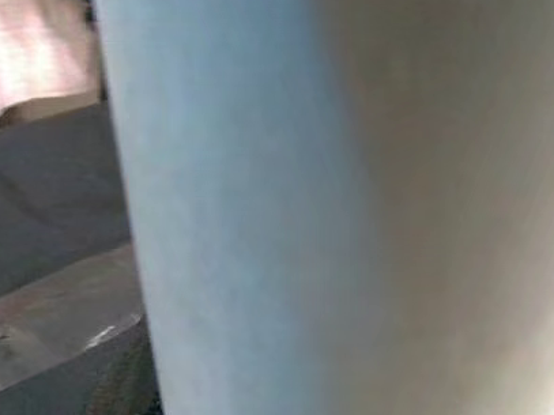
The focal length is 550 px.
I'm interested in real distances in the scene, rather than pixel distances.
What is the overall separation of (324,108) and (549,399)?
0.142ft

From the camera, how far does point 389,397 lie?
0.065 metres

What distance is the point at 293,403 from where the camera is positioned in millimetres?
65

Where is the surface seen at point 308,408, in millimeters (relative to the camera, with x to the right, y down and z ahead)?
(4, 24, 66)

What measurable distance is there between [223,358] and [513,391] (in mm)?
33

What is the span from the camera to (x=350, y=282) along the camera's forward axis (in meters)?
0.059

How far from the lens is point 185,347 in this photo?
0.068 m

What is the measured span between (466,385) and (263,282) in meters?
0.026

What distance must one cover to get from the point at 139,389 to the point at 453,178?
1.93 inches

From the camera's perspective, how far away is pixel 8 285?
361mm

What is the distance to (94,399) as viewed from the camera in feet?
0.243

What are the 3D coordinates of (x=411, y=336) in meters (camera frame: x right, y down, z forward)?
(0.015, 0.014, 0.060)

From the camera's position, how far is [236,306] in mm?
63

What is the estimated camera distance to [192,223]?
63 millimetres

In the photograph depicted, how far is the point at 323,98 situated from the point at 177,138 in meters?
0.017

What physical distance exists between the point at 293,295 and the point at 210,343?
0.013 meters

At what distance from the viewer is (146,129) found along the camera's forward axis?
6.3 centimetres

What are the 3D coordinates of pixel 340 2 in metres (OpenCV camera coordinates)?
(0.006, -0.018, 0.048)
